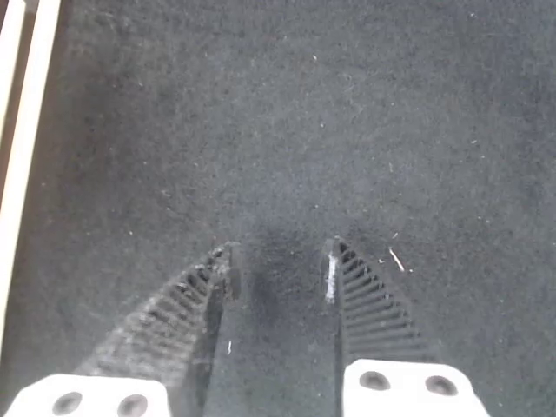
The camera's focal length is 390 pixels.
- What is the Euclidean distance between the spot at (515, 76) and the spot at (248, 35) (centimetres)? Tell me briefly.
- Around 9.6 centimetres, point to point.
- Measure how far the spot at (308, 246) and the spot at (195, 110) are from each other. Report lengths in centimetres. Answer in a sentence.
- That's roughly 6.1 centimetres.
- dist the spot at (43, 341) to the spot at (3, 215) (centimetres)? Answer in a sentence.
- It's about 4.4 centimetres.
